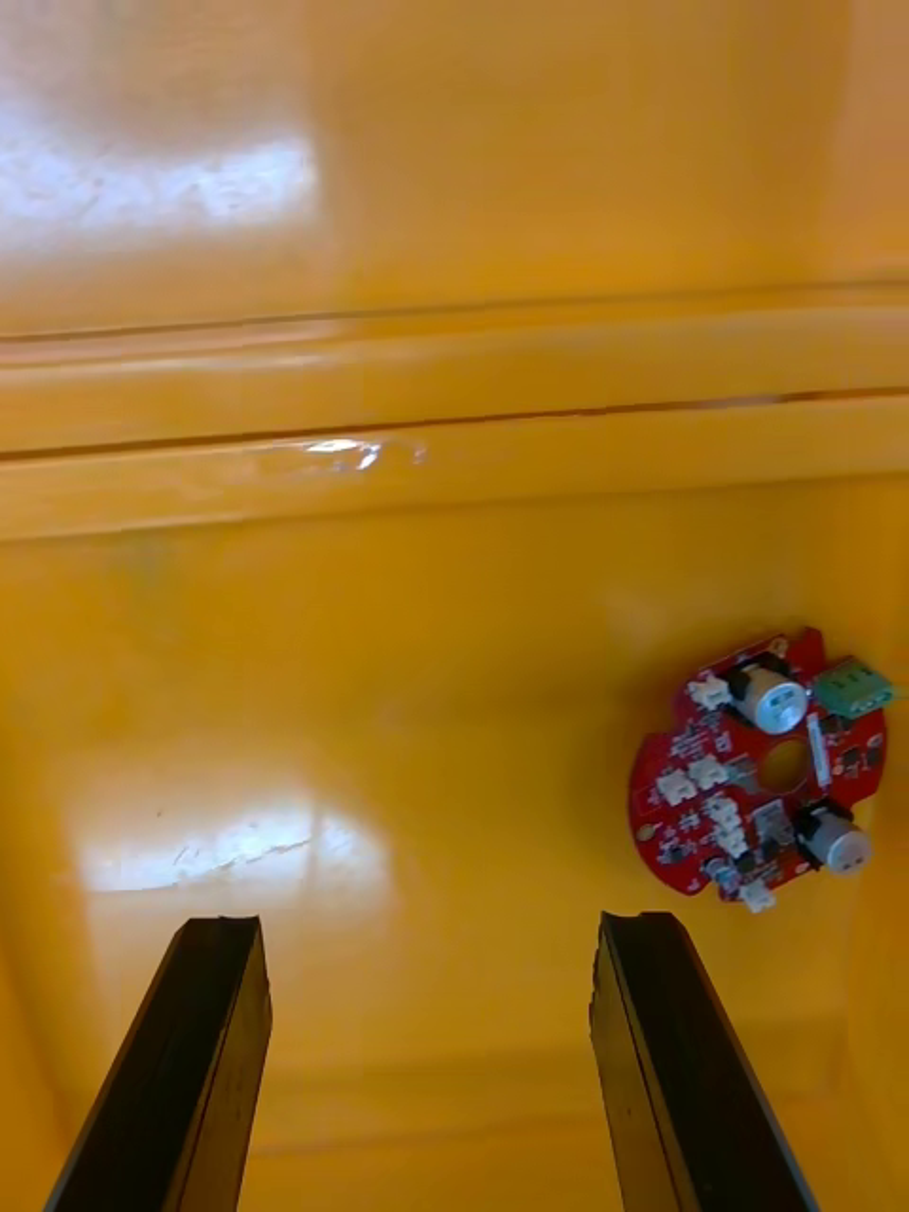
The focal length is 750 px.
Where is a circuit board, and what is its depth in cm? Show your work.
Position in the image: (677, 792)
Endpoints: (661, 878), (813, 696)
Size in the image = √((813 - 661)² + (878 - 696)²) = 237 px
Actual size ≈ 7.4 cm
Depth = focal length · actual size / size in the image = 750 · 7.4 / 237 = 23.4 cm
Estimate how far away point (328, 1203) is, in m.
0.283
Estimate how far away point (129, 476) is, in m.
0.132
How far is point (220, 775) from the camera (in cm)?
23.1
